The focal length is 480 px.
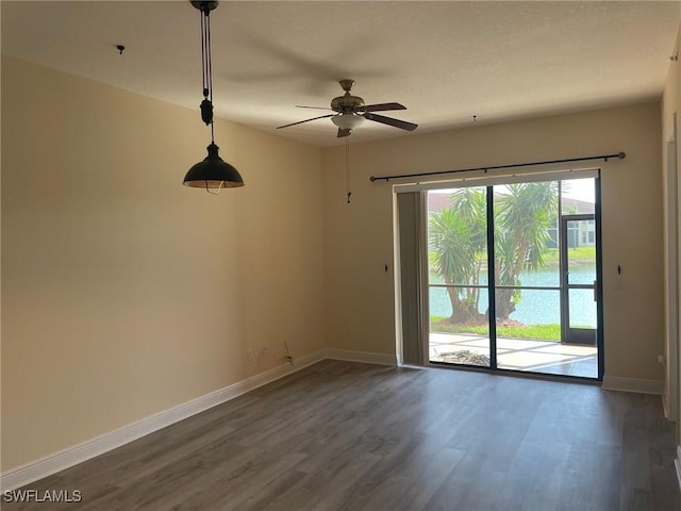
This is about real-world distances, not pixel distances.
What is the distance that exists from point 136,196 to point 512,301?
402cm

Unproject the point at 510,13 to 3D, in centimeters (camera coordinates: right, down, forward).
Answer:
(93, -133, 266)

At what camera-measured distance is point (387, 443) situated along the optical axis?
3.66 m

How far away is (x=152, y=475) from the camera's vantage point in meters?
3.26

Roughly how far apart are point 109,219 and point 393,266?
3.35 m

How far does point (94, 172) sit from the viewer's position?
362 centimetres

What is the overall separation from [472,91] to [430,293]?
8.58 feet

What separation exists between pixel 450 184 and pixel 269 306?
8.21ft

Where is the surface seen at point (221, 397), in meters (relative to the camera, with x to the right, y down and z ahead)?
(-1.16, 1.39, 4.74)

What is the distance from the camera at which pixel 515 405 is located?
14.5 feet

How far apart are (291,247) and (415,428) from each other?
2.69m

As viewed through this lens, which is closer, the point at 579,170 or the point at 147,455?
the point at 147,455

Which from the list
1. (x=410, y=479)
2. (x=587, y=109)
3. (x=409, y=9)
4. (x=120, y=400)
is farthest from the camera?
(x=587, y=109)

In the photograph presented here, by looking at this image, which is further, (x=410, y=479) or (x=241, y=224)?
(x=241, y=224)

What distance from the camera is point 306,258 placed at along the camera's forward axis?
20.1 feet

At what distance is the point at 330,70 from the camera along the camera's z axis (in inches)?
136

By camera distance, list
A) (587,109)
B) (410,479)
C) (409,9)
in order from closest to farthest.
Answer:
(409,9)
(410,479)
(587,109)

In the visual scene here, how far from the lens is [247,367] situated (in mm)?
5094

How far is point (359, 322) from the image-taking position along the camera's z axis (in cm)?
623

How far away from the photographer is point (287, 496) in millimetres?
2941

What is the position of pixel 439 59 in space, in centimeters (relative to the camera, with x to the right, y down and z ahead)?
(68, -135, 331)

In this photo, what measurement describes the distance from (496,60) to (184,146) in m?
2.71

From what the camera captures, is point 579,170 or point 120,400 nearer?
point 120,400
